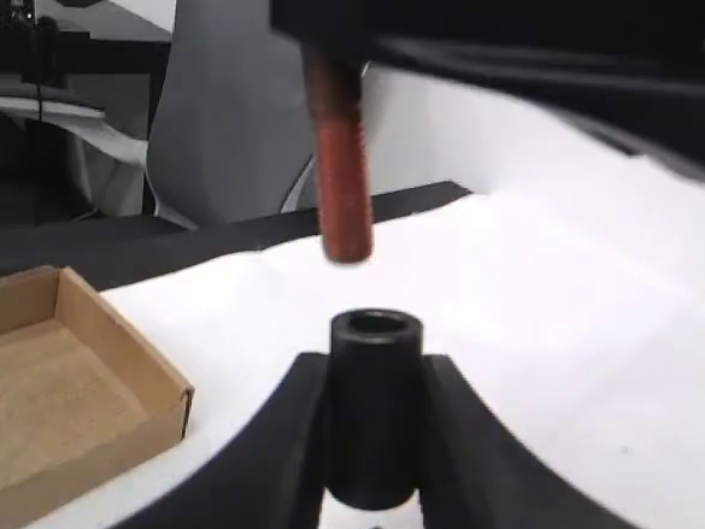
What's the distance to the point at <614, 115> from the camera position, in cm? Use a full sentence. From the viewpoint of this photo, the point at <614, 115> is 8.0 centimeters away.
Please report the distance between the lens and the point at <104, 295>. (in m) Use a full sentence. Along the camera's viewing axis, the point at <104, 295> is 0.469 meters out.
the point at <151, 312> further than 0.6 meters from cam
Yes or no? no
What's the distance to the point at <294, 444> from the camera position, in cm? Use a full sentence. The z-distance from the camera to the point at <294, 444> is 8.4 centimeters.
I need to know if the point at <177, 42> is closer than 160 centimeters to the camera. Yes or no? yes
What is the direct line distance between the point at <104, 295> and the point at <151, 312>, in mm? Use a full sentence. In the real scene, the point at <104, 295> and the point at <151, 312> are separated by 40 millimeters, point to point.
